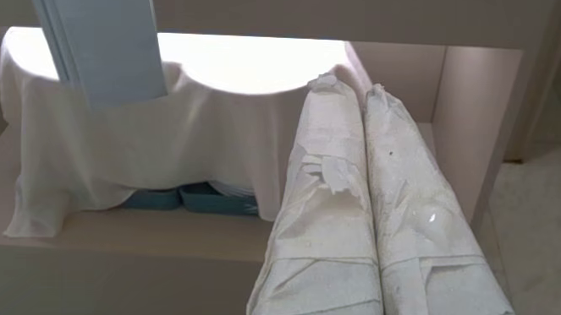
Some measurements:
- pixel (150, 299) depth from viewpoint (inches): 37.0
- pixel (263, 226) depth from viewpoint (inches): 34.5
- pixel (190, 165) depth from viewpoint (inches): 32.5
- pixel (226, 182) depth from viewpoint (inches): 33.6
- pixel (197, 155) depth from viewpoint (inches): 32.0
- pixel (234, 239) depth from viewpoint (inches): 34.1
